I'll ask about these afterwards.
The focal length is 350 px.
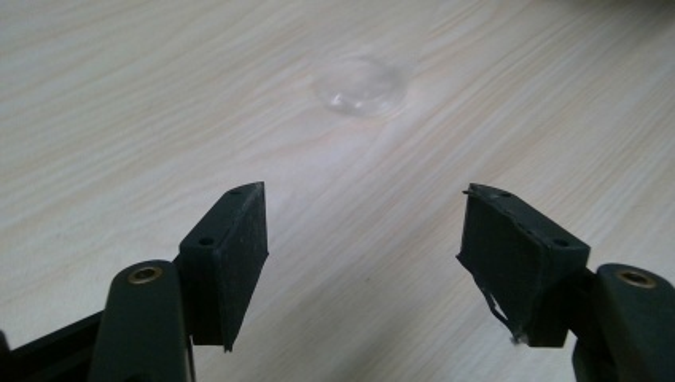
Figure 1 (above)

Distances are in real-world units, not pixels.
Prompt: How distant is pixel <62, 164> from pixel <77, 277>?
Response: 0.057 m

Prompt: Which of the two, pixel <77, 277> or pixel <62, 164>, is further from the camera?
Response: pixel <62, 164>

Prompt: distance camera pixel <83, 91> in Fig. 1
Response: 0.176 m

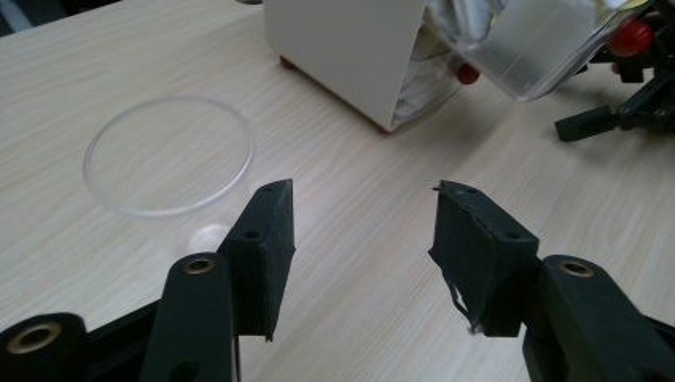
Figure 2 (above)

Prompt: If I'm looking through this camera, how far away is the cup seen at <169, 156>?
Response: 0.182 m

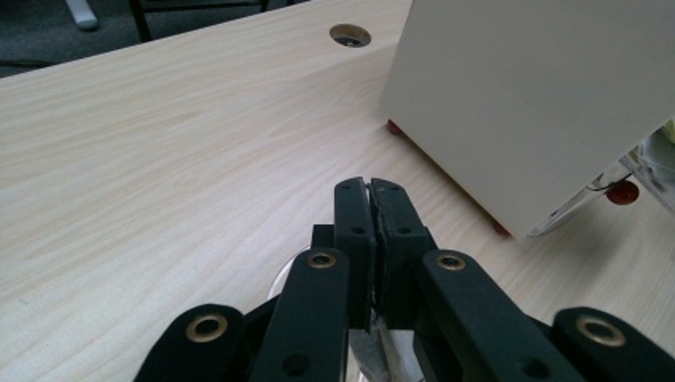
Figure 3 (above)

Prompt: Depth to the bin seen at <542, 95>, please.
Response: 0.189 m

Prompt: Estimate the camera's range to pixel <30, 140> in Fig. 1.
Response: 0.159 m

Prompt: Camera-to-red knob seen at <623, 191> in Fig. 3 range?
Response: 0.230 m

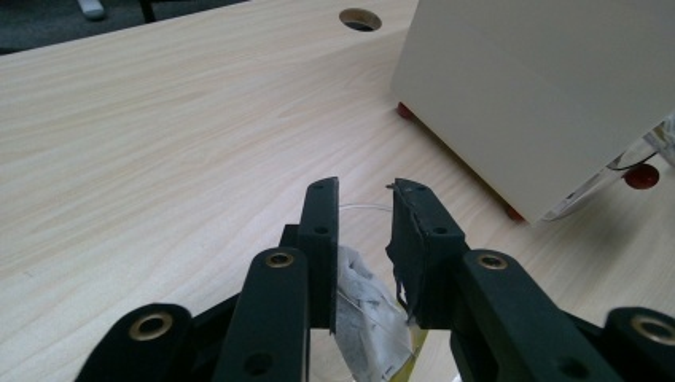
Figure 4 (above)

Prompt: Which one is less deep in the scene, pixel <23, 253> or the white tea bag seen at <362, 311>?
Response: the white tea bag seen at <362, 311>

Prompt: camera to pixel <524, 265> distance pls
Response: 0.240 m

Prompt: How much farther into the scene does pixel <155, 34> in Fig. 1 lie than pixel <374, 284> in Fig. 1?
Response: 0.070 m

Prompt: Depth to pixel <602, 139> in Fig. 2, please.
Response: 0.322 m

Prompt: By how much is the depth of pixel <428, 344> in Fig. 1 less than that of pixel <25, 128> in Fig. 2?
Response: 0.152 m

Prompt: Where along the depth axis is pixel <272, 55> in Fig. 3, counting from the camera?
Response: 0.356 m

